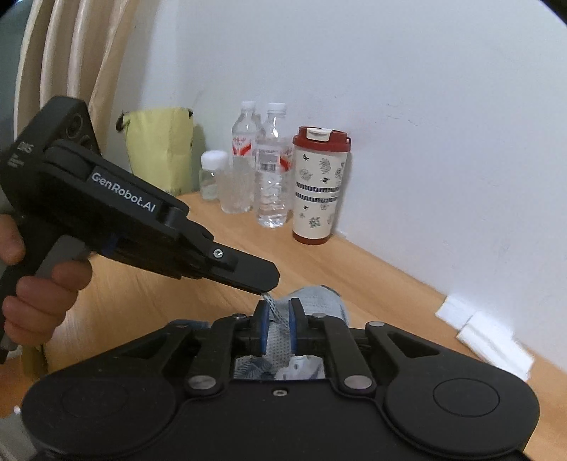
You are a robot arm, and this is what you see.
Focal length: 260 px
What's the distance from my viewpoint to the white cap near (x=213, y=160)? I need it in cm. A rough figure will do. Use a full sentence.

Relative to the camera, the white cap near (x=213, y=160) sits at a depth of 53 centimeters.

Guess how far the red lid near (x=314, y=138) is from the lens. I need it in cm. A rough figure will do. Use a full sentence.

The z-distance from the camera to the red lid near (x=314, y=138) is 35 centimeters.

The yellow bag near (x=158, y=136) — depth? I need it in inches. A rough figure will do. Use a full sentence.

Measured from the camera, the yellow bag near (x=158, y=136) is 21 inches away.

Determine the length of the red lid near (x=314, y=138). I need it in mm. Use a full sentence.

At full length, the red lid near (x=314, y=138) measures close to 81 millimeters.

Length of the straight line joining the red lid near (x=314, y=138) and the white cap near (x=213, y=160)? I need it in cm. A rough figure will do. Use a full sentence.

Between the red lid near (x=314, y=138) and the white cap near (x=213, y=160), the distance is 27 centimeters.

